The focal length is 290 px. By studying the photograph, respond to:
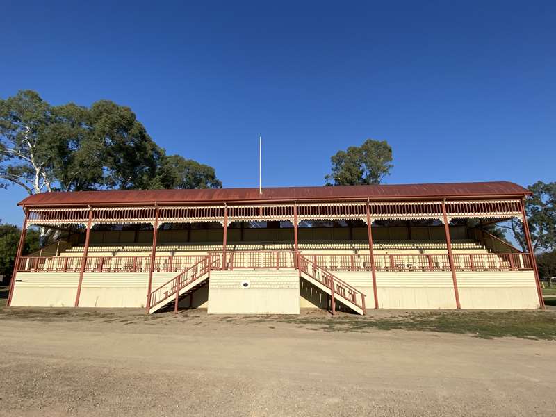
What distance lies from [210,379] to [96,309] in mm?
12429

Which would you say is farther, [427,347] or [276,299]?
[276,299]

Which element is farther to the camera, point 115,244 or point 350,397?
point 115,244

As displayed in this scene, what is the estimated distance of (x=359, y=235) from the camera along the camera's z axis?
1870 centimetres

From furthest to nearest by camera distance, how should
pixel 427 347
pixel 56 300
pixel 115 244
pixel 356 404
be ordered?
pixel 115 244, pixel 56 300, pixel 427 347, pixel 356 404

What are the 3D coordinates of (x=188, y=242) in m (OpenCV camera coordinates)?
(-5.92, 2.23, 19.22)

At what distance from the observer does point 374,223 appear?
63.2 ft

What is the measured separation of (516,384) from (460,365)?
3.56ft

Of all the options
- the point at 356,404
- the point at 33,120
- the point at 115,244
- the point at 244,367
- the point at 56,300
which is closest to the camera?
the point at 356,404

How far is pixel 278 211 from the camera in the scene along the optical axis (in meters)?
16.3

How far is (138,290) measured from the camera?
15500 millimetres

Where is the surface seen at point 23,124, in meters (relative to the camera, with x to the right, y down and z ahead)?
(-21.45, -7.13, 24.50)

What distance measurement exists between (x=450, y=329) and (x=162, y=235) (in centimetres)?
1697

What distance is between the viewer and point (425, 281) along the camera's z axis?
14680mm

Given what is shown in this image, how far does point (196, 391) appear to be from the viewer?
15.5 ft

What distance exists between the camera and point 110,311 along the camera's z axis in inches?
546

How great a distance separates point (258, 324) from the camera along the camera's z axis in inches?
424

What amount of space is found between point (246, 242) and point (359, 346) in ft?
40.2

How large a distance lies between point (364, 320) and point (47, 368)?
10.0 m

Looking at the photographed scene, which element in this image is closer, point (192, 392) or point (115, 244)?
point (192, 392)

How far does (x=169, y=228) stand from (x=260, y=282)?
9570 mm

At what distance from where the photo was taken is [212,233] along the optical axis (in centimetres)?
1938

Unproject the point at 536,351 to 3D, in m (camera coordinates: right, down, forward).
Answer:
(6.49, 3.59, 7.30)
